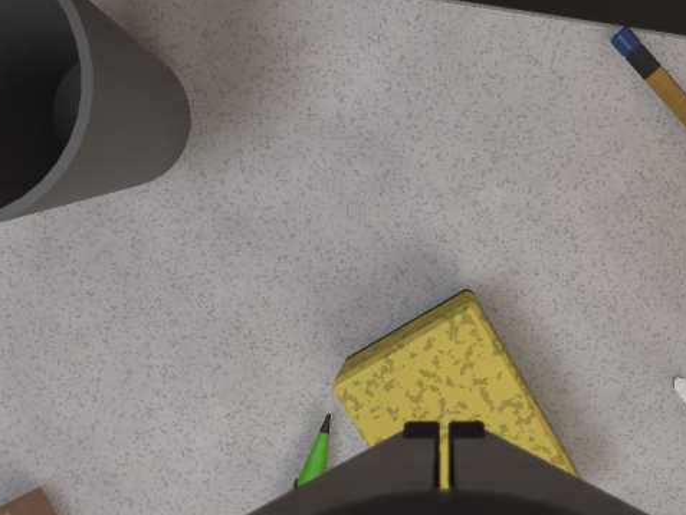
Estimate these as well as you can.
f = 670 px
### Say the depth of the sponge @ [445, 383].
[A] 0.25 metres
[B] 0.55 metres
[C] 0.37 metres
[A] 0.25 metres

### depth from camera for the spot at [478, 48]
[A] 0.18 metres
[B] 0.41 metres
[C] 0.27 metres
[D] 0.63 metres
[C] 0.27 metres

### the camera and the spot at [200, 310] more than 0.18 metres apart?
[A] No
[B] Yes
[B] Yes

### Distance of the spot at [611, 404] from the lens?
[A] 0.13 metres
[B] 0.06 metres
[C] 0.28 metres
[C] 0.28 metres

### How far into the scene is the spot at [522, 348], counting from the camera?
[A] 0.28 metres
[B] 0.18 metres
[A] 0.28 metres

